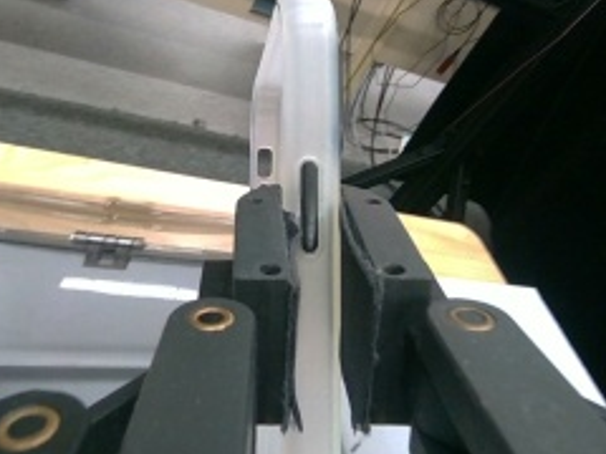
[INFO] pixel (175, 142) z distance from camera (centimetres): 148
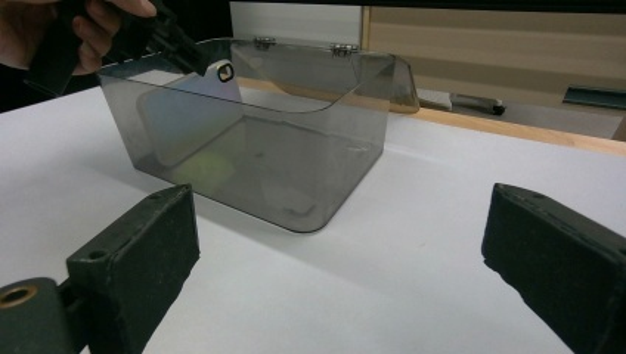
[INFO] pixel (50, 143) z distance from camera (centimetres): 38
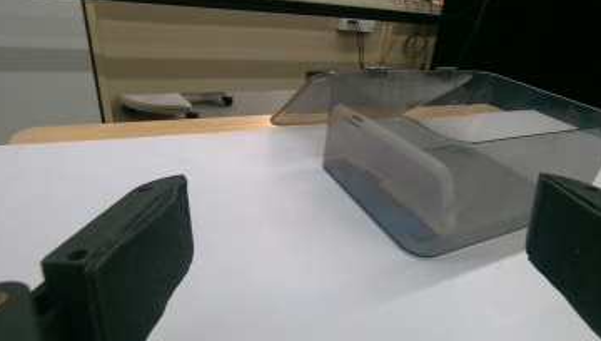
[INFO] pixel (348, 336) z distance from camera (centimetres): 20
